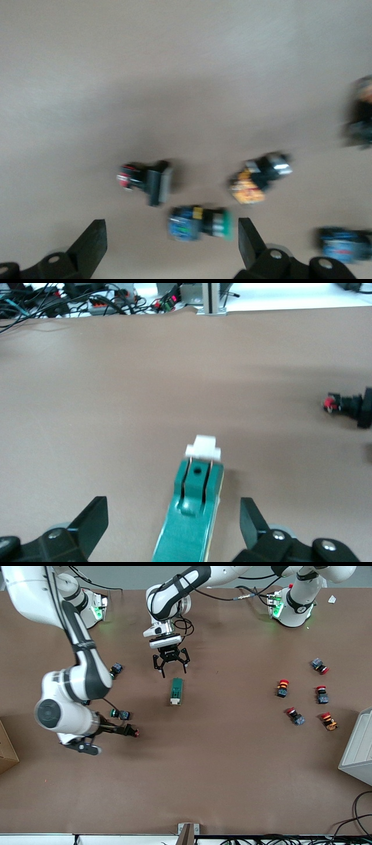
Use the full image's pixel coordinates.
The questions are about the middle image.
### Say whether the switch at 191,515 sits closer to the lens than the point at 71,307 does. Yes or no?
yes

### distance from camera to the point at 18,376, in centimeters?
I'd say 49.8 centimeters.

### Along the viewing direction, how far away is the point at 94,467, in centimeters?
That's 30.4 centimeters.

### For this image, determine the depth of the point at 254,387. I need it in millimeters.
385 millimeters, roughly.

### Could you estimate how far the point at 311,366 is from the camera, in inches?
16.1 inches.

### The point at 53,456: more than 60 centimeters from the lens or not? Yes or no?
no

